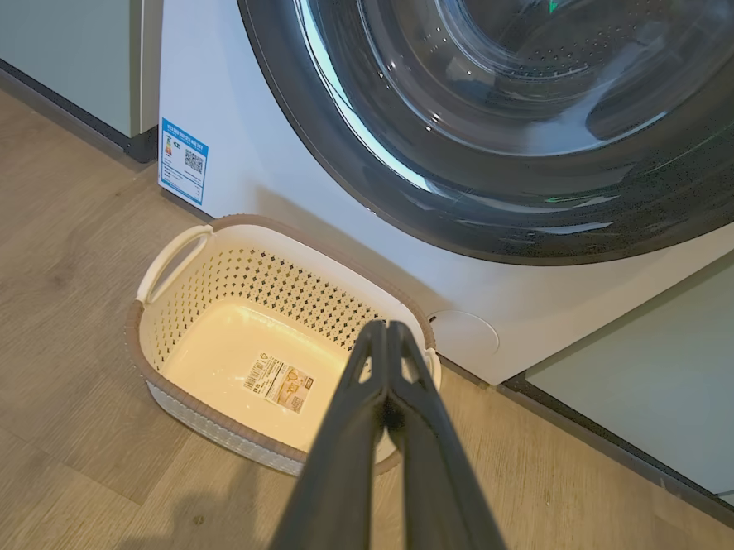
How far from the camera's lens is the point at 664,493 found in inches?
28.40

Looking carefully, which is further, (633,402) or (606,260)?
(633,402)

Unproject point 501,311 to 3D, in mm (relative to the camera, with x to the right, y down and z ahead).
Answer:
(172, 47, 520)

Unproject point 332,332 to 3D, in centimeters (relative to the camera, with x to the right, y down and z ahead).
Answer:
(-4.8, 8.0, 57.3)

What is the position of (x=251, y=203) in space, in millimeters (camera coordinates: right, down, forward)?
(-156, -97, 559)

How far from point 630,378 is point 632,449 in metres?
0.208

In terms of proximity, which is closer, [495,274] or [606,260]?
[606,260]

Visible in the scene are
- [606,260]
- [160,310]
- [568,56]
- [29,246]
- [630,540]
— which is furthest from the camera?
[630,540]

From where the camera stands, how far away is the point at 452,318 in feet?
1.857

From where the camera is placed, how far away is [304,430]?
1.678 ft

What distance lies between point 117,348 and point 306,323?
23.0 centimetres

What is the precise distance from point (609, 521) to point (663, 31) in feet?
2.302

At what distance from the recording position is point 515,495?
1.924 ft

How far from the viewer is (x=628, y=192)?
32.9cm

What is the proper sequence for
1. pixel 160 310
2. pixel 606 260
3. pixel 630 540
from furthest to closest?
pixel 630 540, pixel 160 310, pixel 606 260

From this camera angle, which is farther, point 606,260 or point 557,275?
point 557,275

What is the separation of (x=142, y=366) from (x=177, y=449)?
145mm

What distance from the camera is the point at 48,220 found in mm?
564

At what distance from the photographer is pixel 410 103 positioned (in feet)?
1.249

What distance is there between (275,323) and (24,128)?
50.7cm

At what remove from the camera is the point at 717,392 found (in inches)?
18.88

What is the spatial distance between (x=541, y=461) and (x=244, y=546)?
1.500 feet

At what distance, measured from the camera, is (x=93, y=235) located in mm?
575
